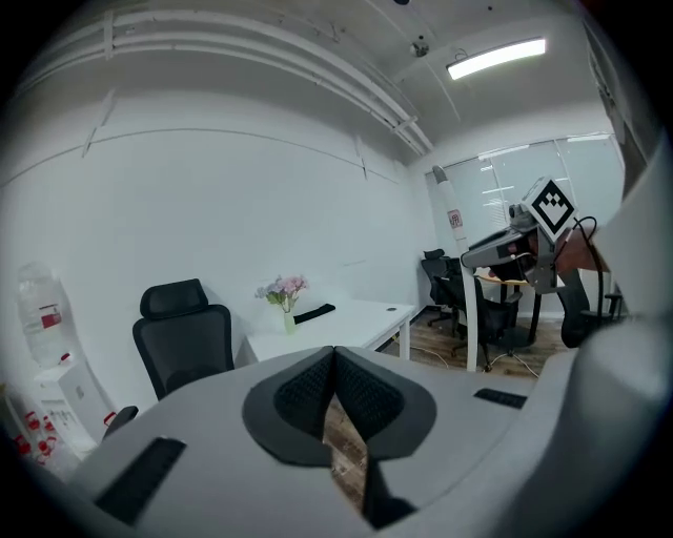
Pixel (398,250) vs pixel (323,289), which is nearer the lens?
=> I'd say pixel (323,289).
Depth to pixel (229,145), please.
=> Somewhere near 0.78 m.
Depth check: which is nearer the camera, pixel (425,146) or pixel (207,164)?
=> Pixel (207,164) is nearer.
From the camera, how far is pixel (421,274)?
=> Its depth is about 2.43 m.
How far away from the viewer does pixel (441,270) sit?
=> It's about 2.09 m away.
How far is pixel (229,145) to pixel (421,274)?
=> Straight line: 2.85 m.
